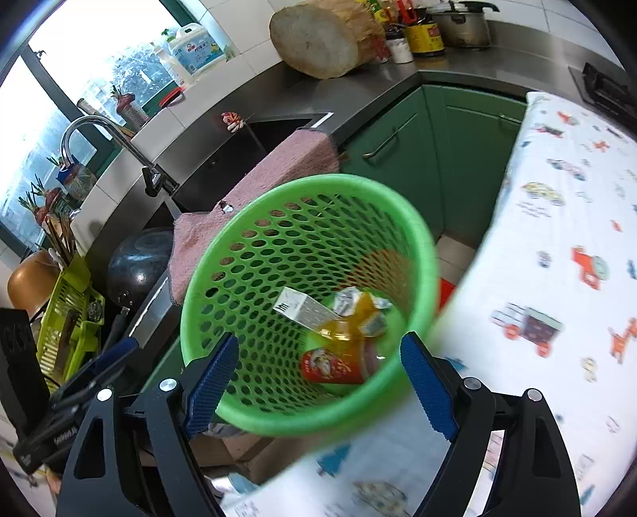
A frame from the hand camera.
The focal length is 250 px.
The carton near (302,308) less wide than 6 cm?
Yes
Can you tell how far the carton near (302,308) is from the camera (cm)?
33.5 cm
Tell me the distance from the viewpoint to the red cup near (330,365). In cm, please.
33.0 cm
